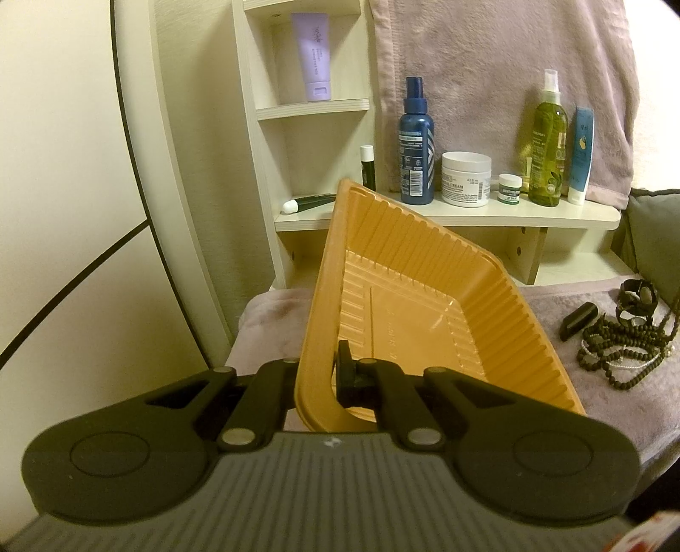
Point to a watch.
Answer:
(638, 297)

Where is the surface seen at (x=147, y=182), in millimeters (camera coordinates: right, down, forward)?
(-277, -132, 404)

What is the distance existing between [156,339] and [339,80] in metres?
0.467

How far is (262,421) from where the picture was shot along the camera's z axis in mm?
62

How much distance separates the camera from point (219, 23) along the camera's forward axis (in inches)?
12.32

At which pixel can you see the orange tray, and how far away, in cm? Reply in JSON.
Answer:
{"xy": [407, 314], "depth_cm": 30.4}

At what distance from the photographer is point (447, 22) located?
0.912 feet

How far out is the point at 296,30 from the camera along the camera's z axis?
0.892 feet

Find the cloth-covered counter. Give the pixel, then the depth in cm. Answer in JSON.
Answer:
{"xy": [552, 306], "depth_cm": 32.0}

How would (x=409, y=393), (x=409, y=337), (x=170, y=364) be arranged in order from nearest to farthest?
(x=409, y=393)
(x=409, y=337)
(x=170, y=364)

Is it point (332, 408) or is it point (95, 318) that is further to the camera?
point (95, 318)

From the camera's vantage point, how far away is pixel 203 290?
50.5cm

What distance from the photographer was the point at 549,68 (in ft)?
0.920

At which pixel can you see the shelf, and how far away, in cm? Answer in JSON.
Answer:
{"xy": [446, 214], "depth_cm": 34.4}

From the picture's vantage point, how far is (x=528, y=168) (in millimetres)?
356

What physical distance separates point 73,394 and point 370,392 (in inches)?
15.02

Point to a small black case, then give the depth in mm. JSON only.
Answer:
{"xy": [578, 325], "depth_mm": 270}

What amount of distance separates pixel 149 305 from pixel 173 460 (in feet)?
1.523

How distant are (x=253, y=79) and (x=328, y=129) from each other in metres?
0.133

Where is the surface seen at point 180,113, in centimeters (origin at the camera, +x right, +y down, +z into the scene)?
(-22.4, -23.1, 38.7)

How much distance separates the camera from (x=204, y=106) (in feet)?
1.262
